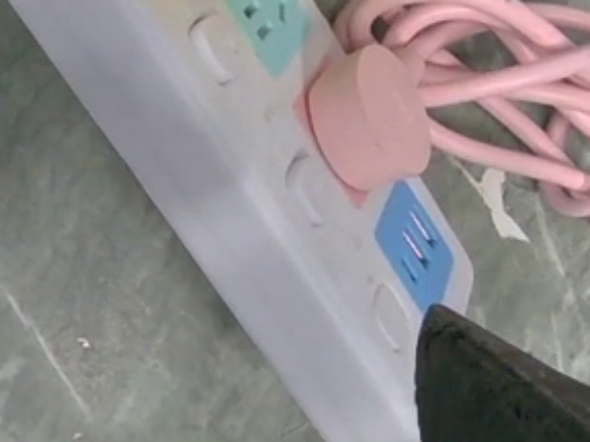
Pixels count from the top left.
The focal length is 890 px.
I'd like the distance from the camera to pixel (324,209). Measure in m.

0.220

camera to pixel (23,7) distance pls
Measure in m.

0.188

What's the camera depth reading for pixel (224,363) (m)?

0.285

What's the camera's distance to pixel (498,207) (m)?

0.319

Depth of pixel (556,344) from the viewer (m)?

0.339

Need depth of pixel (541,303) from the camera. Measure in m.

0.333

